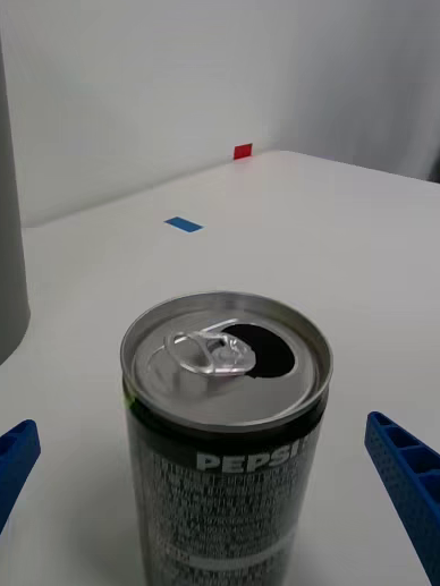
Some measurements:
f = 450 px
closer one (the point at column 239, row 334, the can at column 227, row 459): can at column 227, row 459
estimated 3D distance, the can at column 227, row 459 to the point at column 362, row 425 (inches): 6.1
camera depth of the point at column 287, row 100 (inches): 27.3
